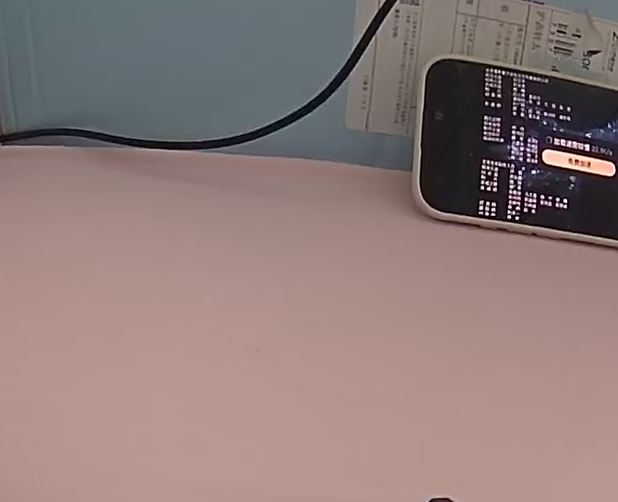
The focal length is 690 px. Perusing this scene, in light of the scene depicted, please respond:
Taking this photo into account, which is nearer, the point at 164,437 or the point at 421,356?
the point at 164,437

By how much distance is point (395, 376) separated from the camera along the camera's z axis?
0.658 feet

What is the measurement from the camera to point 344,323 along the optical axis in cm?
22.2

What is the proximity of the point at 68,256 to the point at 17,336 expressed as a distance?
50mm

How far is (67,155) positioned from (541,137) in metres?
0.23

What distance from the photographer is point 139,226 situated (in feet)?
0.87

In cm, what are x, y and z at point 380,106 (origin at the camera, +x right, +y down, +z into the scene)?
(3.5, -6.8, 31.8)

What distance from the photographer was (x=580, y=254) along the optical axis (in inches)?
11.19

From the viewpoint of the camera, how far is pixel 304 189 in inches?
12.04

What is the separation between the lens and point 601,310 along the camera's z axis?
24.6 centimetres

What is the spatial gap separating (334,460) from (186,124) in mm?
205

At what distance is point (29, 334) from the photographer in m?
0.20

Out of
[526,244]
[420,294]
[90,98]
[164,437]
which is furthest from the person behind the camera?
[90,98]

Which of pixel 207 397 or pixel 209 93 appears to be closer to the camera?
pixel 207 397

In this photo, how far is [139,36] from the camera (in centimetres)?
30.5

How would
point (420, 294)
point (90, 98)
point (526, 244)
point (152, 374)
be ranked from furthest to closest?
1. point (90, 98)
2. point (526, 244)
3. point (420, 294)
4. point (152, 374)

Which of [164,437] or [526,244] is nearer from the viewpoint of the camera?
[164,437]

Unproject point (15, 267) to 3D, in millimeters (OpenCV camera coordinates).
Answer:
(-107, 4, 234)

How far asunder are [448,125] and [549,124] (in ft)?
0.16

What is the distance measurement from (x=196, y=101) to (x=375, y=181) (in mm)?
93

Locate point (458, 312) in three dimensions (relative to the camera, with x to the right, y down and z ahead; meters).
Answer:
(0.052, 0.020, 0.234)

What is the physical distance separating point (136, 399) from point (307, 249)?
0.333ft

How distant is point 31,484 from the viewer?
15.0cm
